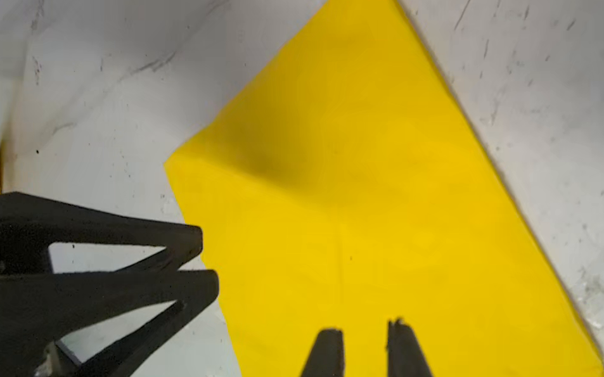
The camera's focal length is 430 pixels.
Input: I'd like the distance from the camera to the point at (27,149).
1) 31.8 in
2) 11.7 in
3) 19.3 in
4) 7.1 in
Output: 3
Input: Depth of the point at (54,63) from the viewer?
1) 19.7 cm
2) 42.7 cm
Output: 2
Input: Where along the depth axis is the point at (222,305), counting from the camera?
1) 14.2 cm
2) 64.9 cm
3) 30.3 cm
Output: 3
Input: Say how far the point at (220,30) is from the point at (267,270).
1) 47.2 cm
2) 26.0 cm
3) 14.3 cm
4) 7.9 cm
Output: 3
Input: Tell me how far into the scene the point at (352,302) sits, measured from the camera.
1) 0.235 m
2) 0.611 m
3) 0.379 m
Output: 1
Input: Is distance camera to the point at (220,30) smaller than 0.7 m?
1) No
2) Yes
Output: 2
